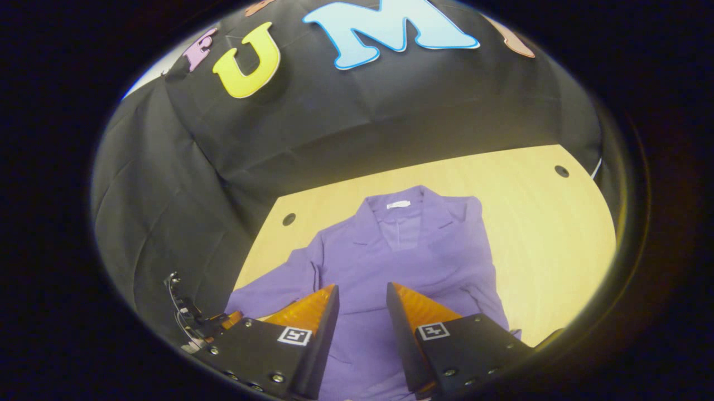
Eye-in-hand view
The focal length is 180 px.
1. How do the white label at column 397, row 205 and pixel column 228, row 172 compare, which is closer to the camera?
white label at column 397, row 205
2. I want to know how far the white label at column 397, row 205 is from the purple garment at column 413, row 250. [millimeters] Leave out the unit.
150
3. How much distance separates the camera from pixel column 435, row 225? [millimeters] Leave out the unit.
326
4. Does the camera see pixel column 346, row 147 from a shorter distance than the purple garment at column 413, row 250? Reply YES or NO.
NO
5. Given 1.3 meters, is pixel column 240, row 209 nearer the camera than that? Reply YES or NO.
YES
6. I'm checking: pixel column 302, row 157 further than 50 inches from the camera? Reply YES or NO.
NO
